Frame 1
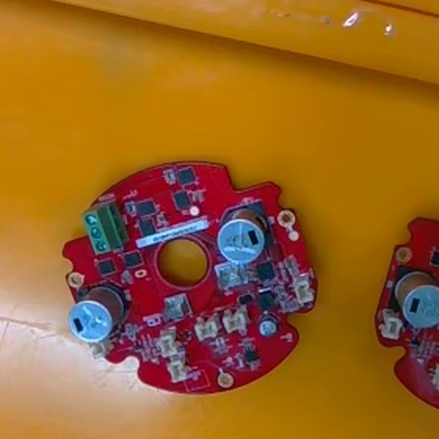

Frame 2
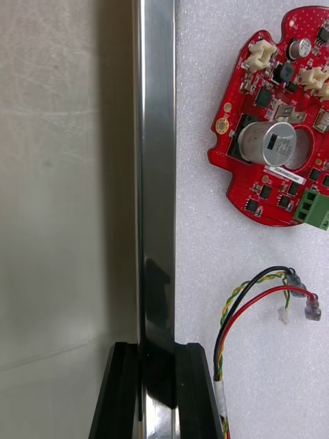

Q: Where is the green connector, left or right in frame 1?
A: Left.
